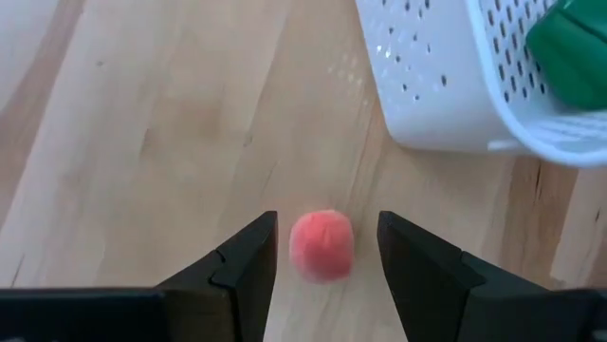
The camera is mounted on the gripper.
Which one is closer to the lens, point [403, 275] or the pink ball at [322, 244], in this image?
point [403, 275]
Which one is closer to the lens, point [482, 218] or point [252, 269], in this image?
point [252, 269]
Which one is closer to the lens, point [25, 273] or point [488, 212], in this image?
point [25, 273]
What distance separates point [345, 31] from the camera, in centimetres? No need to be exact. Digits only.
15
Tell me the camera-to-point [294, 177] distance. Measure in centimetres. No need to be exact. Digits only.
15
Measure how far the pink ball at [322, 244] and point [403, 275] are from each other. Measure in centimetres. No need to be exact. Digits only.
5
